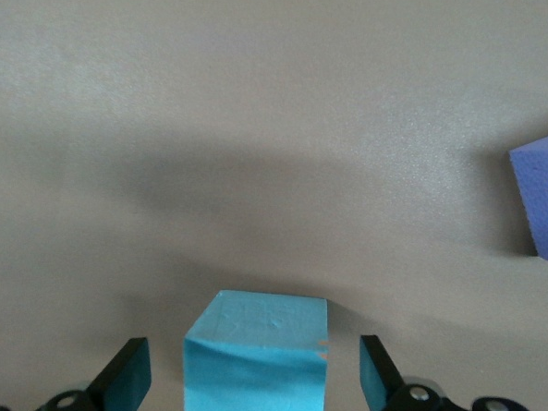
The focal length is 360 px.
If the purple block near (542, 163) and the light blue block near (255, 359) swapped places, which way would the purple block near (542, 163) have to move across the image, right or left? Left.
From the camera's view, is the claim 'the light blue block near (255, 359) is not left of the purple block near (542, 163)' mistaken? Yes.
